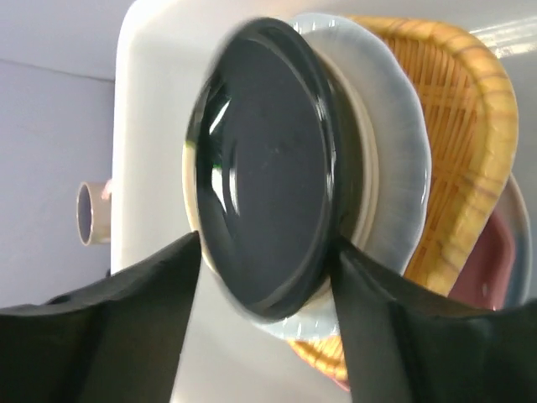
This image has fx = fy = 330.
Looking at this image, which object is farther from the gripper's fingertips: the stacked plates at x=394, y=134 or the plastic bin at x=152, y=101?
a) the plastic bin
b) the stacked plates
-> a
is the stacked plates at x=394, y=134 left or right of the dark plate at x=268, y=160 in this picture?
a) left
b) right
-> b
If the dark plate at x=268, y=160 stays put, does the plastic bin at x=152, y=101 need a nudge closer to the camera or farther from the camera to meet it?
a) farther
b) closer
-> b
